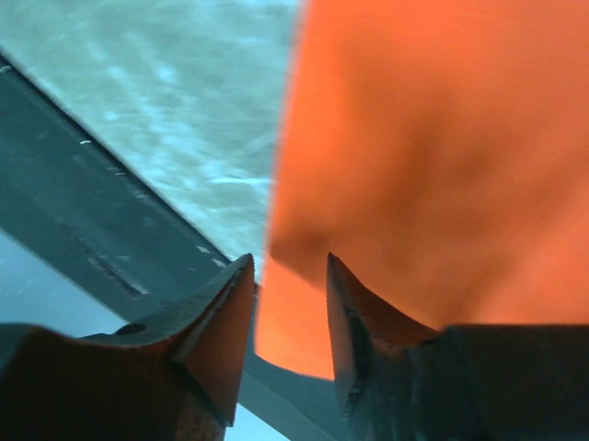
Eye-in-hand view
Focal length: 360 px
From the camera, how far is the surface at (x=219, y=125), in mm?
around 138 mm

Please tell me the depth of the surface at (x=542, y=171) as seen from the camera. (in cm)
around 11.3 cm

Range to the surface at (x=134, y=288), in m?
around 0.222 m

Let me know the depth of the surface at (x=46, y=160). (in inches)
around 7.0 in

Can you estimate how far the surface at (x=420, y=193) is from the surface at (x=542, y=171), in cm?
around 3.8 cm

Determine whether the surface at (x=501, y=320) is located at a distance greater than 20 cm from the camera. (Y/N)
N

